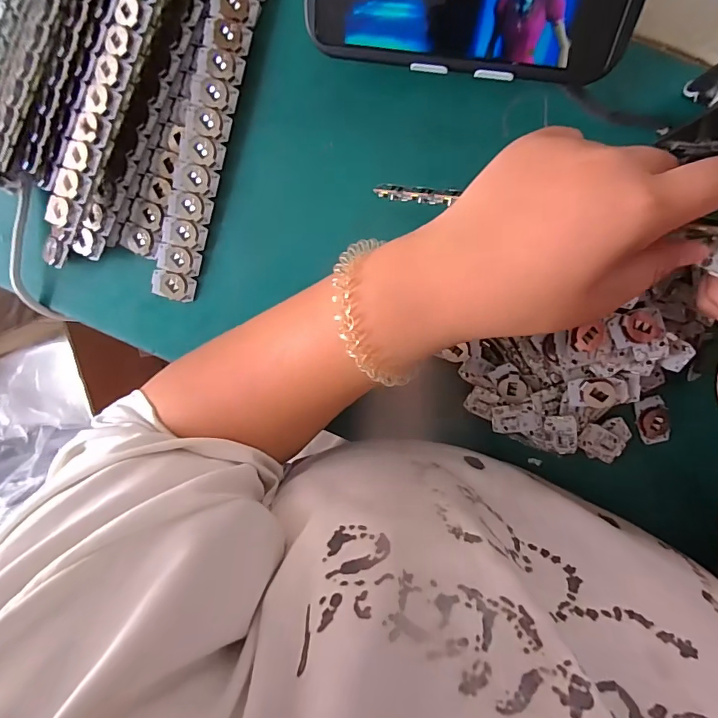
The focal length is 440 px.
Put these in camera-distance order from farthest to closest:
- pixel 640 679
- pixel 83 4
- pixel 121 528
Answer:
pixel 83 4 → pixel 640 679 → pixel 121 528

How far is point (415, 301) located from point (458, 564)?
109mm

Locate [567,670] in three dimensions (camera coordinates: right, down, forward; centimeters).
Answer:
(7.4, 11.0, 16.6)

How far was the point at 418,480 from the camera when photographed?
0.219 metres

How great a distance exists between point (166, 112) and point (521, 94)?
0.229 m

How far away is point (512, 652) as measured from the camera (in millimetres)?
172

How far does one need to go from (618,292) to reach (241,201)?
228 mm

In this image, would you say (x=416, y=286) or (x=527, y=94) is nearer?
(x=416, y=286)

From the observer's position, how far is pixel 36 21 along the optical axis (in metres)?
0.262

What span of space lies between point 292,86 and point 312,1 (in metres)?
0.045

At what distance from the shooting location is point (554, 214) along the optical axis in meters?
0.164

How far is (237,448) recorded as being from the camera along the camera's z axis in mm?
231

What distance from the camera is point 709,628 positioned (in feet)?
0.656

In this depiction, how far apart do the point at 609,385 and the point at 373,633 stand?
0.193 meters

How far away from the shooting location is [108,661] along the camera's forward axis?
0.382 feet

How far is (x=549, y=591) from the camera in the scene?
21.2 cm

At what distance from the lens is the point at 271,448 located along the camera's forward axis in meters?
0.245

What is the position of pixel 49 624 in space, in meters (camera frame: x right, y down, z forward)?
(-0.090, 0.076, 0.132)

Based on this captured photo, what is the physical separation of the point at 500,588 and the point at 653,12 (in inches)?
12.96

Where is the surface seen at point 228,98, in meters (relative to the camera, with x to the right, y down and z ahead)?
(-0.085, -0.170, 0.273)

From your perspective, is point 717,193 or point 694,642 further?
point 694,642

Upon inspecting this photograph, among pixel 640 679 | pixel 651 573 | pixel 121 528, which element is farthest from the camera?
pixel 651 573

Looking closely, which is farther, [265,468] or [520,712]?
[265,468]
